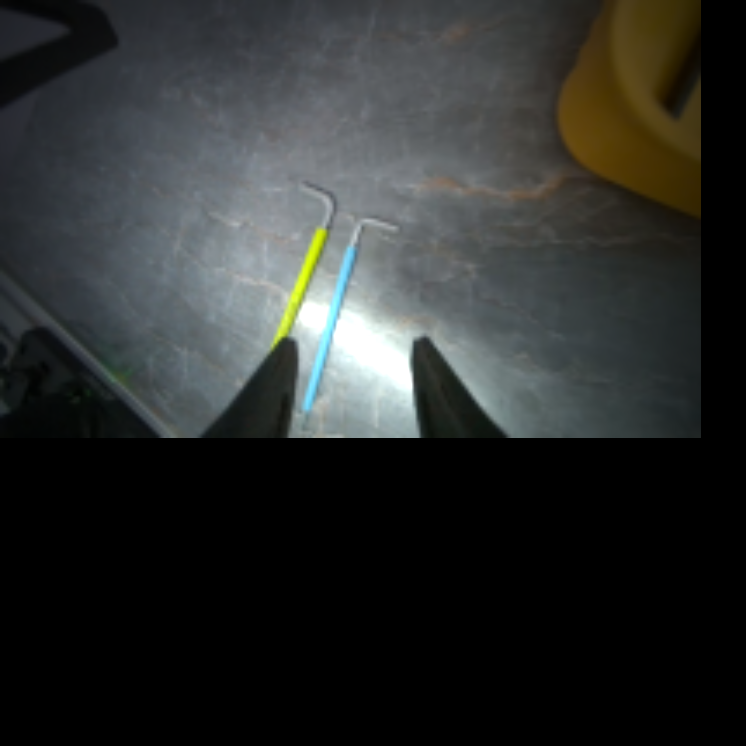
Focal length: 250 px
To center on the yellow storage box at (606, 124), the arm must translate right.
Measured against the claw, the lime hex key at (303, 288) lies left.
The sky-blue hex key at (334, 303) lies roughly 7.5 centimeters from the fingertips.
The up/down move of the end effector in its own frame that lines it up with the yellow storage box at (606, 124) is 7.4 centimeters up.
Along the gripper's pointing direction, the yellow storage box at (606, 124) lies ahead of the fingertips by 4.3 centimeters.
